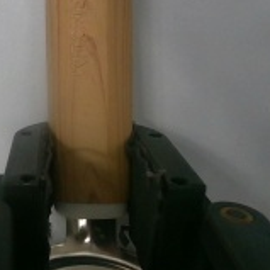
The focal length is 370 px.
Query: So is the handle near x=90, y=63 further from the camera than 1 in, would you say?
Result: yes
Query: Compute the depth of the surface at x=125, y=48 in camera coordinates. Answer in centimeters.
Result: 9
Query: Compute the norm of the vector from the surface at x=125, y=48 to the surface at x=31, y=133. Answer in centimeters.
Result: 3
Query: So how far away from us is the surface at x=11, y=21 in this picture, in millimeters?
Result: 108
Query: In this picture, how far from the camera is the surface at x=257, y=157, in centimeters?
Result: 11
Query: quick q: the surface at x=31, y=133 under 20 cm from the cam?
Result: yes
